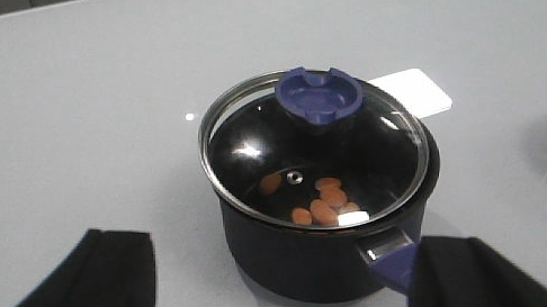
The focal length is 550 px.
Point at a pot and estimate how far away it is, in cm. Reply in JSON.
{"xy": [319, 228], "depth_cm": 35.1}
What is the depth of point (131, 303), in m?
0.096
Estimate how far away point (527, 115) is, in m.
0.567
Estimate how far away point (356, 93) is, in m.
0.380
